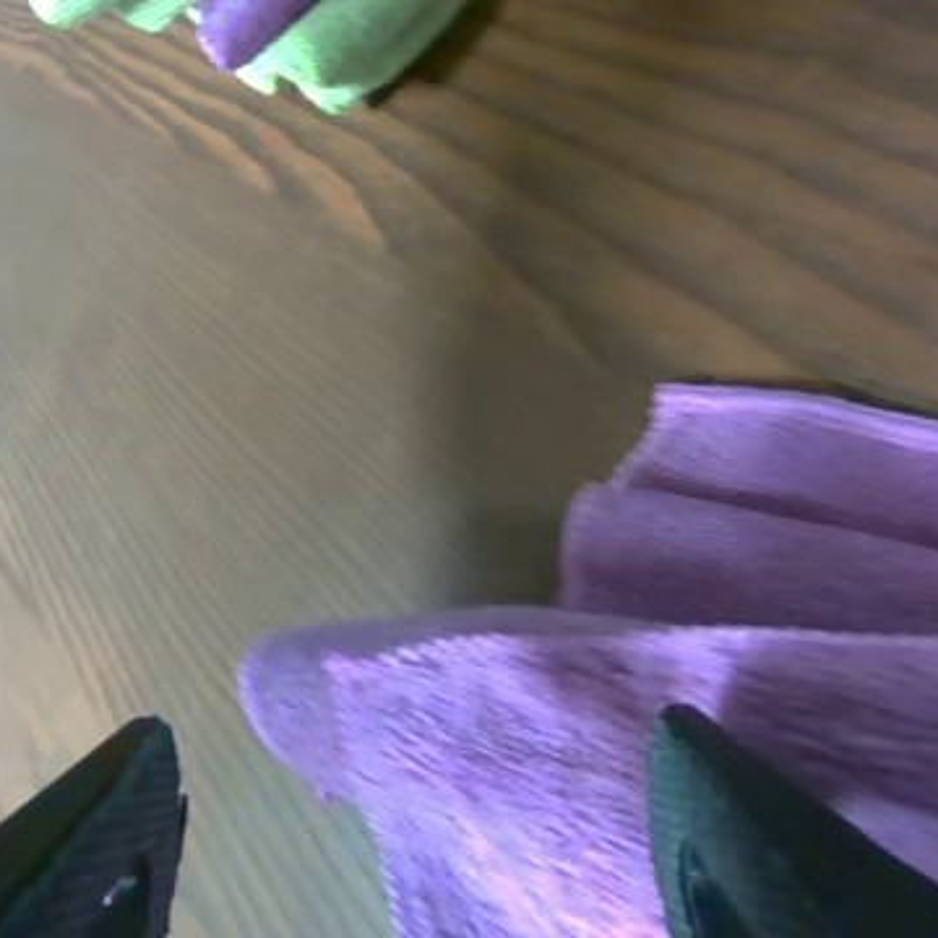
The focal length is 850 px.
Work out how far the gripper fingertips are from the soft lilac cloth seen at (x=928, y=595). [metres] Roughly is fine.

I'd put it at 0.09 metres.

